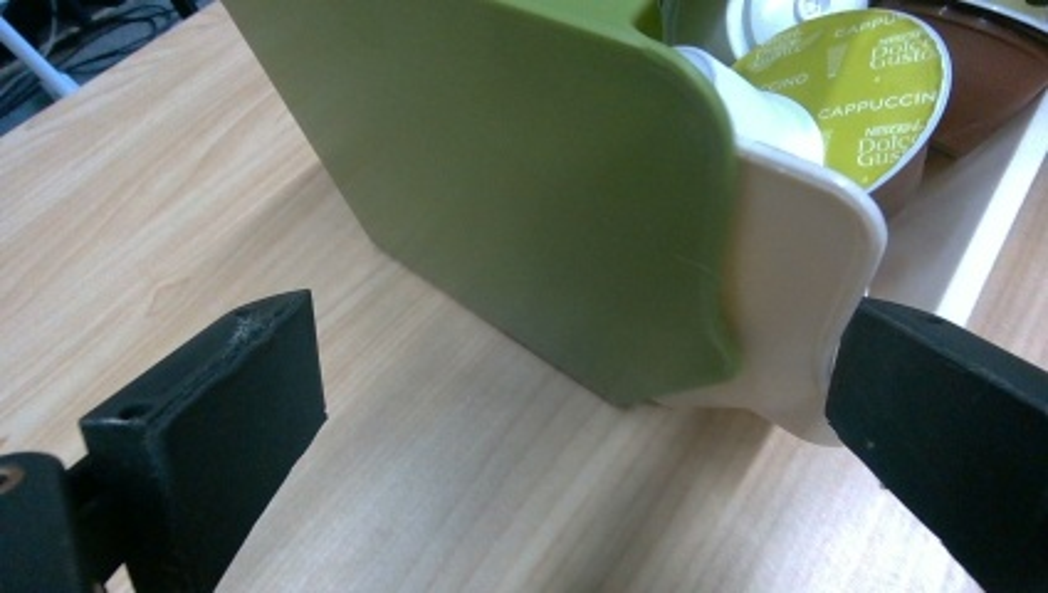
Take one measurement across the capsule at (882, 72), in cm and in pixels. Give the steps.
Real size ≈ 3.5 cm
Edges: (823, 130), (928, 28)
Apparent size = √((928 − 823)² + (130 − 28)²) = 146 px
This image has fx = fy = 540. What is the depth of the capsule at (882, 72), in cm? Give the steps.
Depth = focal length × real size ÷ apparent size = 540 × 3.5 ÷ 146 = 12.9 cm
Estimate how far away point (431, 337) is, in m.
0.197
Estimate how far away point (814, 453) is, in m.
0.158
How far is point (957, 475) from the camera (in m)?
0.065
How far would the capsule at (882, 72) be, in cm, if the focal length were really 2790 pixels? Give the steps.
Depth = focal length × real size ÷ apparent size = 2790 × 3.5 ÷ 146 = 66.9 cm
